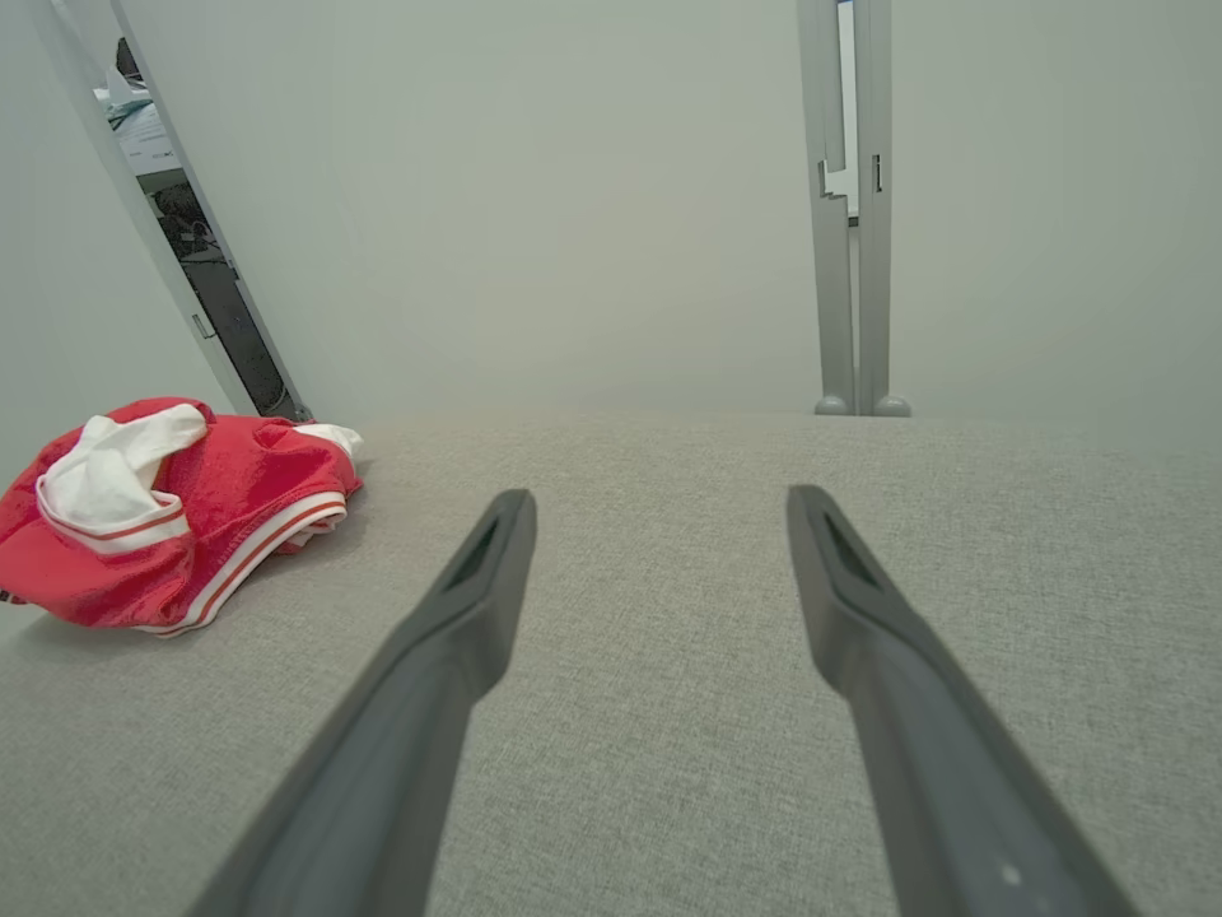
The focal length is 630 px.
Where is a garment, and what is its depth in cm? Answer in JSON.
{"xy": [149, 507], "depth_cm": 34.8}
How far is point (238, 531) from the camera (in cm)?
37.8
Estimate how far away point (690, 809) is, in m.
0.210
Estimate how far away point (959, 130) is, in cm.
57.3
